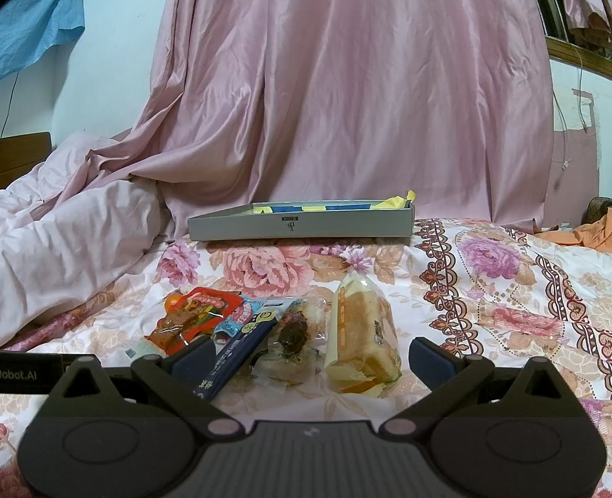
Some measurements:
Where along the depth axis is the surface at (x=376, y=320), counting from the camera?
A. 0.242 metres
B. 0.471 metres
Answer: A.
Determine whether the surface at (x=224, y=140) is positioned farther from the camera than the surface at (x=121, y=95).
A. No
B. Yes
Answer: A.
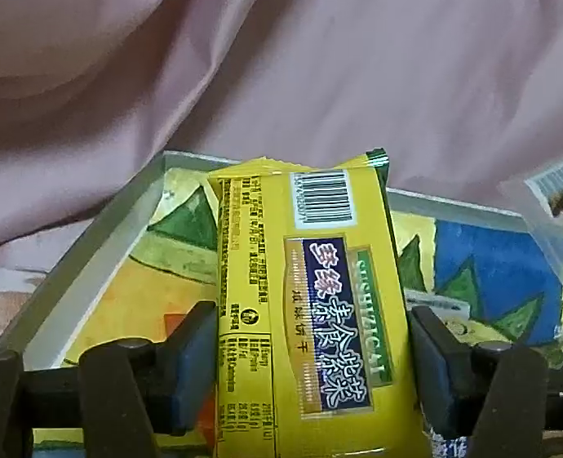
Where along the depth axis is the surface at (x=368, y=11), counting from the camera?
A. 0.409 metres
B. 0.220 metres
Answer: A.
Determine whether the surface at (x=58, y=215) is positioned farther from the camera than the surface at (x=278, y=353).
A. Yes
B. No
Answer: A.
